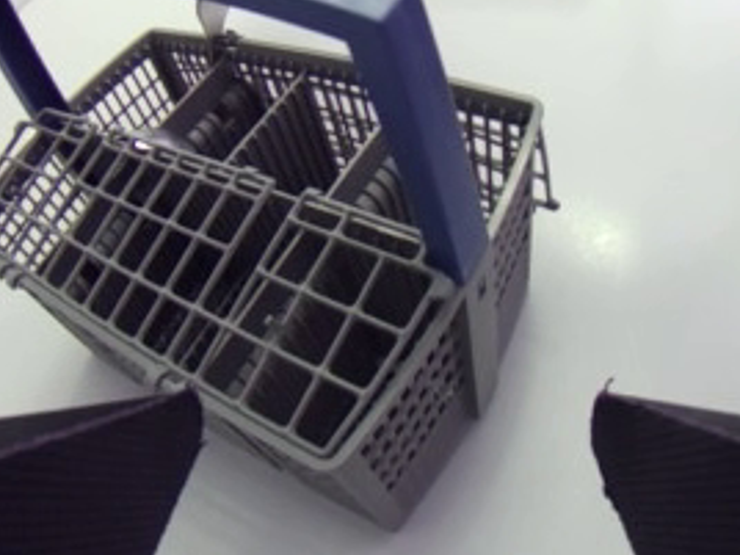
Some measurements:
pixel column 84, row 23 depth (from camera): 59 centimeters.
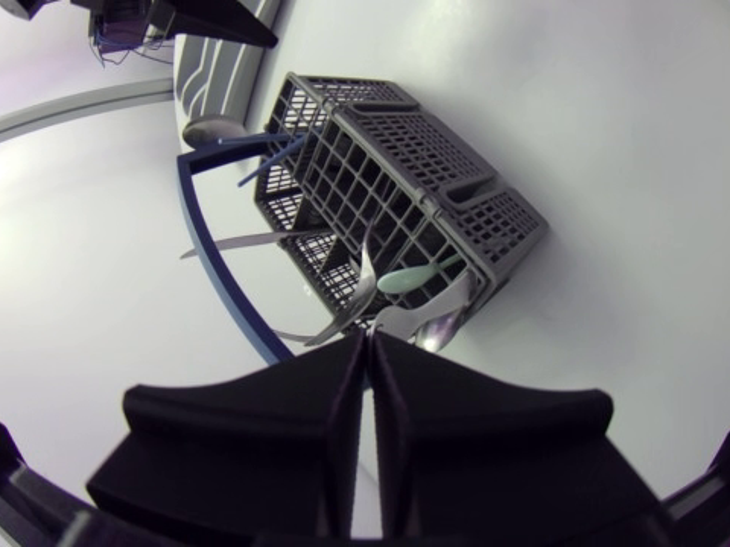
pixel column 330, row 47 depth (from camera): 34 centimeters.
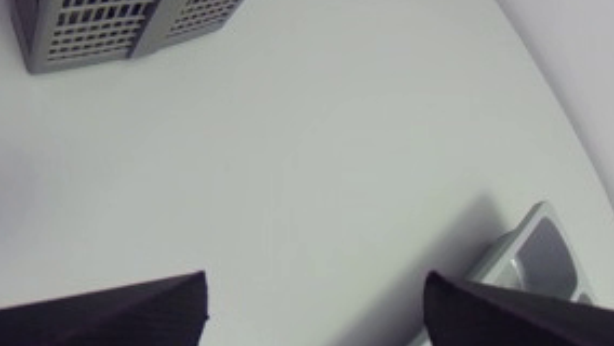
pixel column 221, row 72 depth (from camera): 33 centimeters.
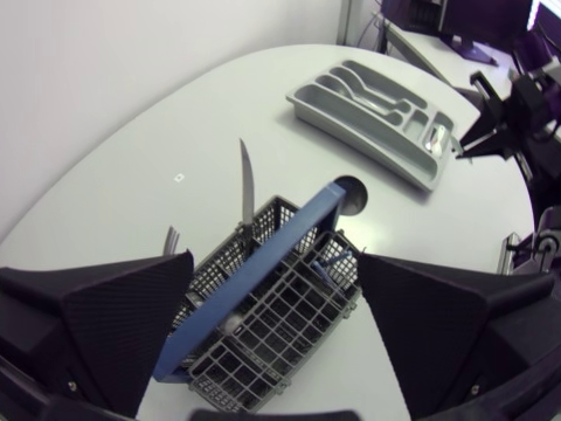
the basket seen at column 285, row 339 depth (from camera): 24 centimeters.
